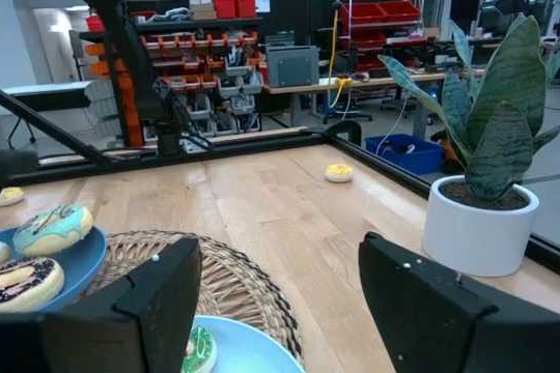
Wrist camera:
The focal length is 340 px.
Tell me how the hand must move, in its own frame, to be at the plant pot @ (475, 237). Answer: right by 21.2 cm / down by 10.4 cm / forward by 19.5 cm
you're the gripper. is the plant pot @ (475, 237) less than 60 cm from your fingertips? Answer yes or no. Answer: yes
